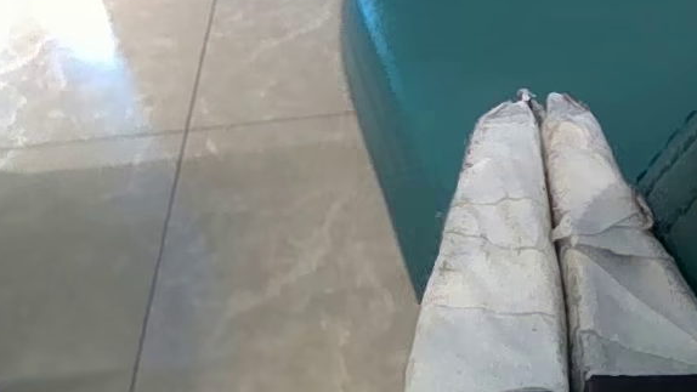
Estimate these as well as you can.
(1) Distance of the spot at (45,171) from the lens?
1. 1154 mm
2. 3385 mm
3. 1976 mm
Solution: 1
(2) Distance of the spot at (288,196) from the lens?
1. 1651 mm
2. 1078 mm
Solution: 2
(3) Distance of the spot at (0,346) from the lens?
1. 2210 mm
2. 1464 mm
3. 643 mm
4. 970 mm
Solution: 4
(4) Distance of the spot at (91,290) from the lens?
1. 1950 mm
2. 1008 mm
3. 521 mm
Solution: 2
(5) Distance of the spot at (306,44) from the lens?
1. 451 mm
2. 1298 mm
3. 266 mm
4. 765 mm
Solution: 2
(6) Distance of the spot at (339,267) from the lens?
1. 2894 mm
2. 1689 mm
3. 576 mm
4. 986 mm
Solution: 4
